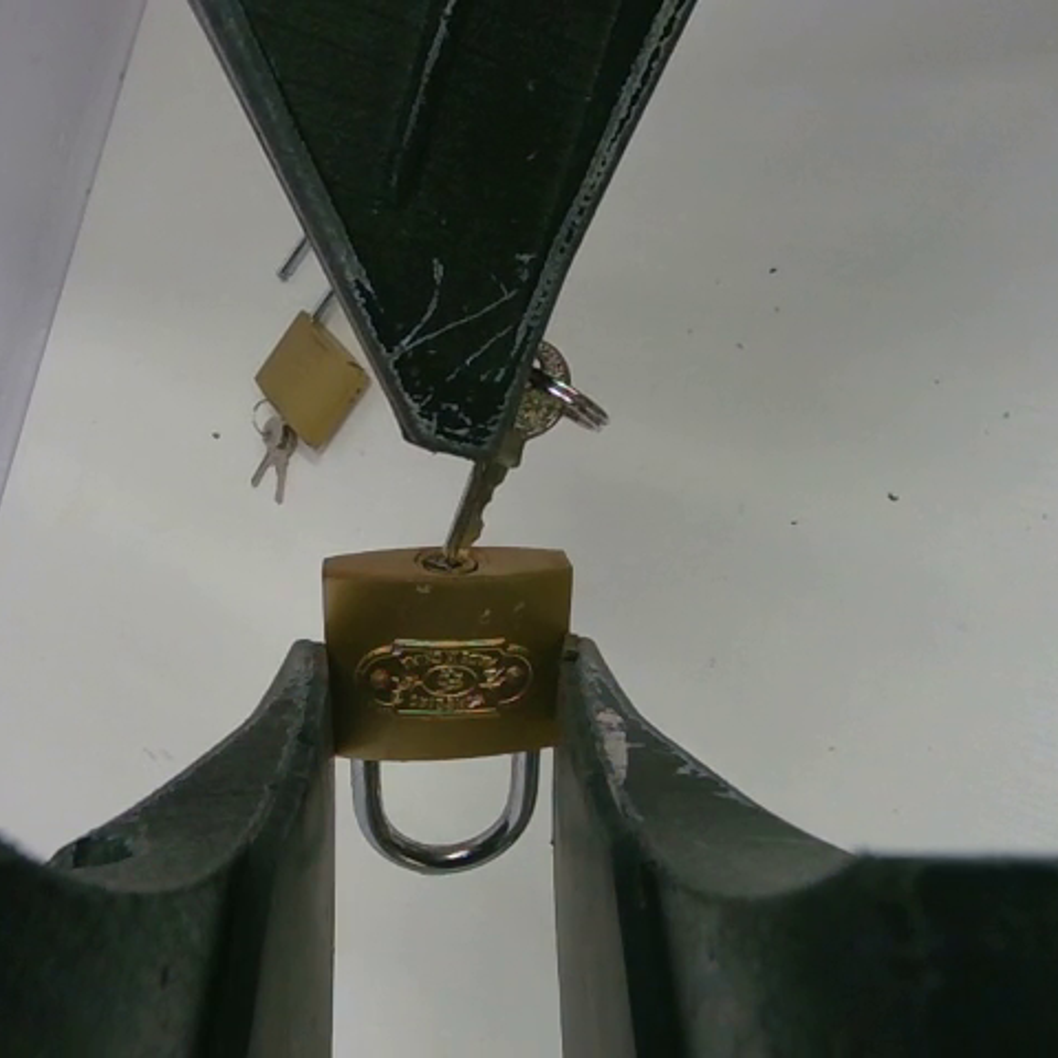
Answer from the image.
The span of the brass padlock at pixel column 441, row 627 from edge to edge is 3.4 centimetres.
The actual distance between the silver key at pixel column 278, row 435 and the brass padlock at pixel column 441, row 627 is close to 43.1 centimetres.
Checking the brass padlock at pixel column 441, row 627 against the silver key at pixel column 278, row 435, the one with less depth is the brass padlock.
